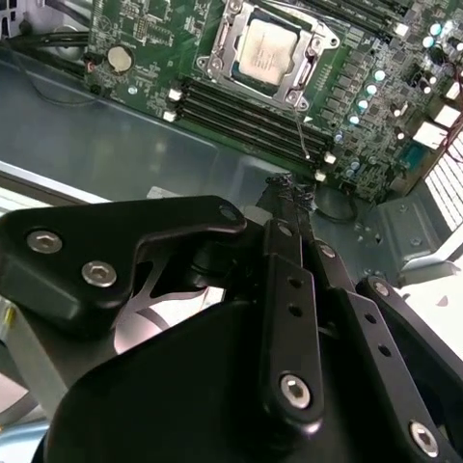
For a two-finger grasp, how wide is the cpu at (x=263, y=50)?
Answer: Close to 3.9 cm.
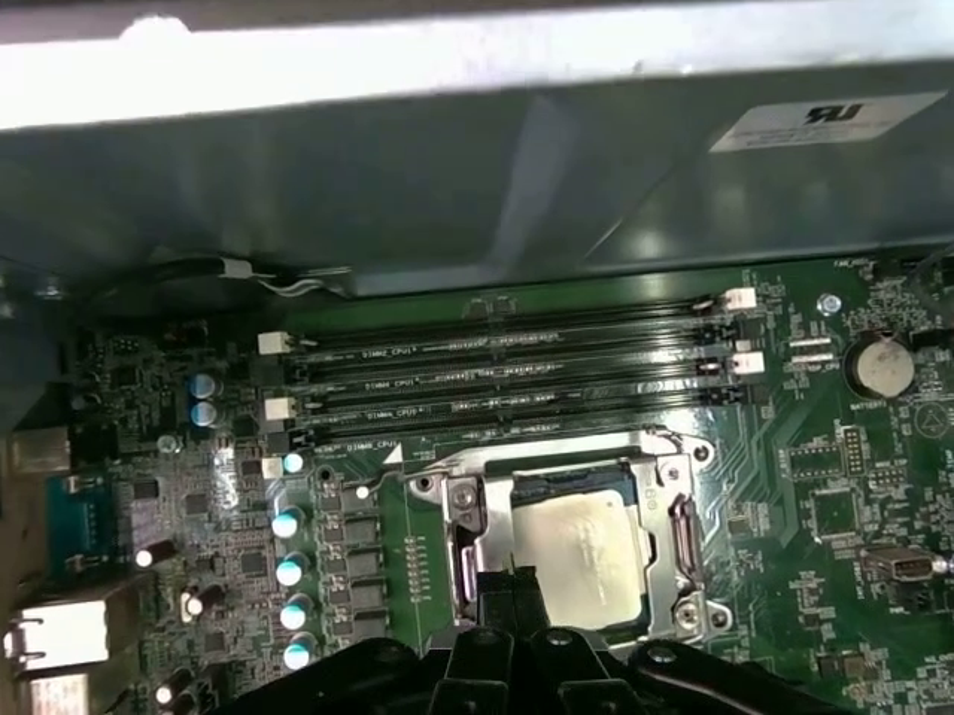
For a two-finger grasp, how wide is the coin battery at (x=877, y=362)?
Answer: Close to 2.3 cm.
